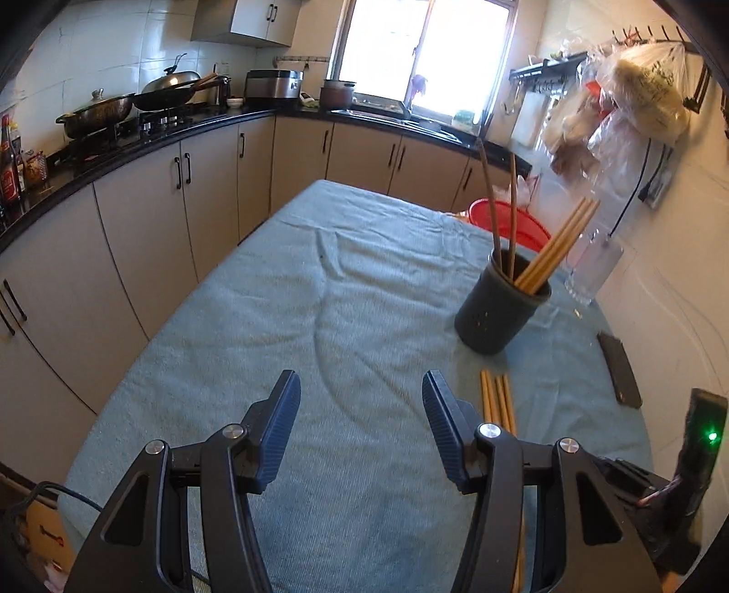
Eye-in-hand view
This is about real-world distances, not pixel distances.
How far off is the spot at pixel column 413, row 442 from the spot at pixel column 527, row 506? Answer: Roughly 13.4 centimeters.
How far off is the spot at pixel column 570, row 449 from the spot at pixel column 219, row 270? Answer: Roughly 35.5 centimeters.
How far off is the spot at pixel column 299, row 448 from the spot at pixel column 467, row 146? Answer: Roughly 153.1 centimeters.
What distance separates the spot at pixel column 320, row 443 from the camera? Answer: Roughly 19.8 centimeters.
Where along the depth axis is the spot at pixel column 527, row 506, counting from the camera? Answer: Roughly 17.2 centimeters.
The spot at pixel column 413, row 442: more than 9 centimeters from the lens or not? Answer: Yes.
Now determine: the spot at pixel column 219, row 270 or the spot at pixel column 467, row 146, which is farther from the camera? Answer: The spot at pixel column 467, row 146.
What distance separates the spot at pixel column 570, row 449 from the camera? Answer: Roughly 5.8 centimeters.
